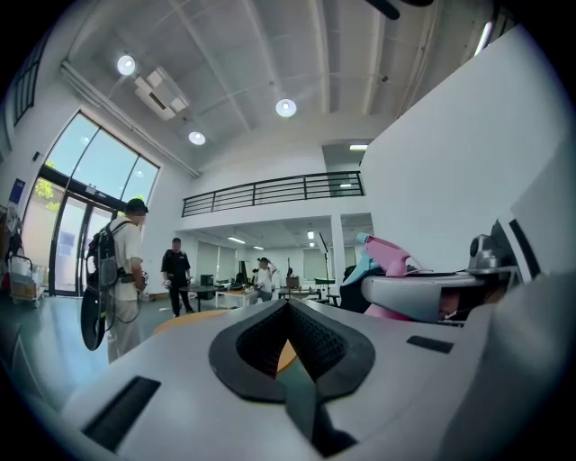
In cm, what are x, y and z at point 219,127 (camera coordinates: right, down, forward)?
(-266.4, -401.8, 415.2)

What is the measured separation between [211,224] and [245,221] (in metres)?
1.216

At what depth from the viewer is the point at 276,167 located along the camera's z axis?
13.967ft

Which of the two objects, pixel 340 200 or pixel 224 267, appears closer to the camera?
pixel 340 200

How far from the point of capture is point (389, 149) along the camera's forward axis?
1.997 metres

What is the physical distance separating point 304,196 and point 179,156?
5.066m

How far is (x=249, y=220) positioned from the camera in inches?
147.61

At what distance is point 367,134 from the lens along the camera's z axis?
3656 mm

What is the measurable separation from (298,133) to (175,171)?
4.917m

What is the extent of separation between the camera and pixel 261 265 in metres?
3.608

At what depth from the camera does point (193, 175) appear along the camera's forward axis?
4885 mm

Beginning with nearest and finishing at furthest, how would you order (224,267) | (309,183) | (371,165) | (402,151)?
(402,151) < (371,165) < (309,183) < (224,267)

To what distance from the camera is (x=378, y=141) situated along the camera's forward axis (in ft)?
7.414

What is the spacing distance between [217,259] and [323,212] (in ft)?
19.273

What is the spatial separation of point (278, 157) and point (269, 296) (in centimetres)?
442.2

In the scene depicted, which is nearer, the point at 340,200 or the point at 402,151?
the point at 402,151

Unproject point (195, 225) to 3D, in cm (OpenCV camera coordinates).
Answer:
(-315.6, -21.0, 412.2)

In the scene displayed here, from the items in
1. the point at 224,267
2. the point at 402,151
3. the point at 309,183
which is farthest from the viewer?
the point at 224,267

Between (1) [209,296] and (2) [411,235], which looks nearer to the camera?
(2) [411,235]

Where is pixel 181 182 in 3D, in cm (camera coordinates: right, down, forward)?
(-435.4, -201.2, 453.0)

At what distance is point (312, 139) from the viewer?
158.43 inches

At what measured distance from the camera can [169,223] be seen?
4.081m

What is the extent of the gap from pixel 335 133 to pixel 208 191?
16.417ft
